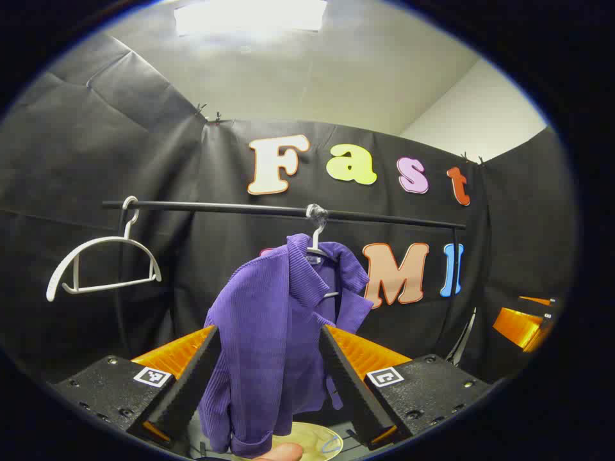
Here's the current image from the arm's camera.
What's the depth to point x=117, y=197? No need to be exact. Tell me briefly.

The distance from the camera to point x=117, y=197 is 36 centimetres.

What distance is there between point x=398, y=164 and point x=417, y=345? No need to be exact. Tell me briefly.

A string stretched from point x=398, y=164 to point x=417, y=345 would measure 94 centimetres.

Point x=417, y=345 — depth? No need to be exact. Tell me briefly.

Looking through the camera, point x=417, y=345 is about 66 centimetres away.

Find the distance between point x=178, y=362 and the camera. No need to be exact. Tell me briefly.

The distance from the camera to point x=178, y=362 is 7 centimetres.

